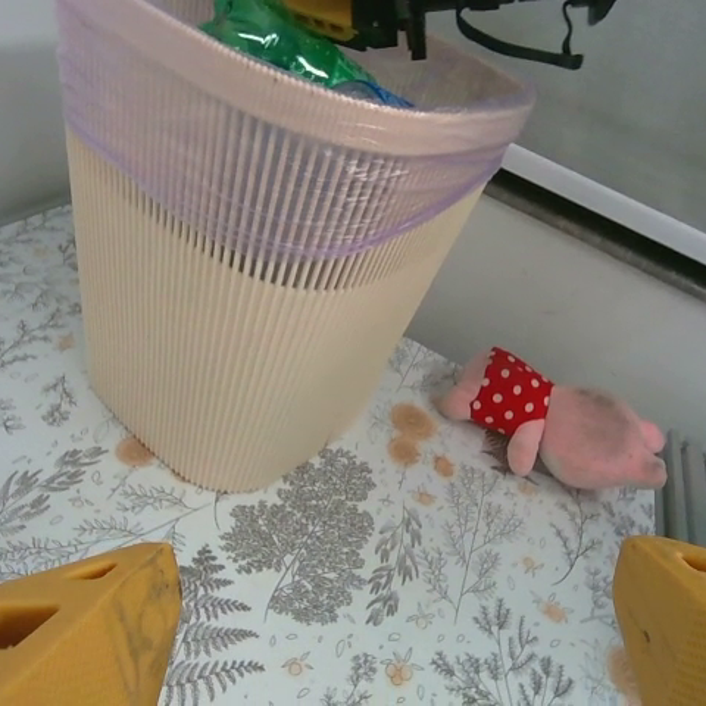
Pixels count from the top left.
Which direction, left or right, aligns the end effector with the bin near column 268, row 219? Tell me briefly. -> For alignment with the bin near column 268, row 219, the direction of travel is left.
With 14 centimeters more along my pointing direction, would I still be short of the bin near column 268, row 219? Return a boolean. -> true
